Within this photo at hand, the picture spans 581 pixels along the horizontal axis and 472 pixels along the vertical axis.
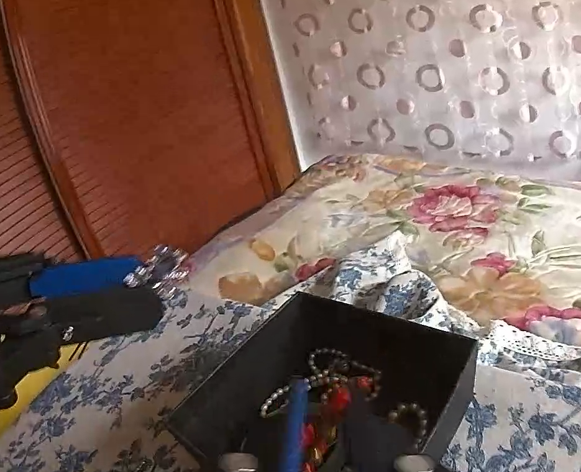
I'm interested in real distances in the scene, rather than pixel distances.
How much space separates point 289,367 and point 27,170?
32.45 inches

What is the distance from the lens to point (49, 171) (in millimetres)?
754

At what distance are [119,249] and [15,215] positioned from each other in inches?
11.97

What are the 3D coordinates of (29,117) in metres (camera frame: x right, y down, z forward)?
(-0.594, -0.294, 0.695)

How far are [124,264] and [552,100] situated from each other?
193.4cm

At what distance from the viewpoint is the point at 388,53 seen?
70.72 inches

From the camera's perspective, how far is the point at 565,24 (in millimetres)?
1204

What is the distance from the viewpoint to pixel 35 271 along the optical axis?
15.9 cm

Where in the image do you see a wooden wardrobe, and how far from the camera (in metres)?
(79, 63), 0.779 metres

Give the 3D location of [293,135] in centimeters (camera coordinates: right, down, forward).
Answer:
(1.2, -64.3, 237.9)

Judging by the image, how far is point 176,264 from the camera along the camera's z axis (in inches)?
7.22

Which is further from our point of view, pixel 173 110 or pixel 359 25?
pixel 359 25

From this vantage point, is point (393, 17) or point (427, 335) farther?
point (393, 17)

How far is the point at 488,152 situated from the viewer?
175.4 centimetres

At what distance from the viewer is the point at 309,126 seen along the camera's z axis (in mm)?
2284

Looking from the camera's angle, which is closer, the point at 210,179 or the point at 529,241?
the point at 529,241

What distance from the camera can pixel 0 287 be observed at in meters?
0.147

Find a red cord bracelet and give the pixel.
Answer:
(328, 417)

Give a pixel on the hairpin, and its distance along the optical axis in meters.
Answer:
(163, 265), 0.183 meters

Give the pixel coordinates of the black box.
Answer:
(390, 324)

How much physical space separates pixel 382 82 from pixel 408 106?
18.9 centimetres
